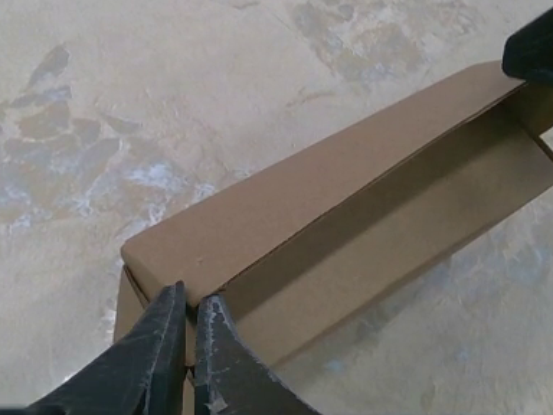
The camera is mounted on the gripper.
Which is at less depth: point 471,342 or point 239,264?
Point 239,264
How far off is point 471,342 from point 128,407?
Approx. 25.8 cm
I want the depth gap: how far behind point 375,124 is point 41,301?
Approx. 3.3 cm
I'm wondering how far point 274,294 is from point 375,124.
Approx. 7.7 cm
So how far is point 239,264 from point 41,301?
Approx. 13.4 cm
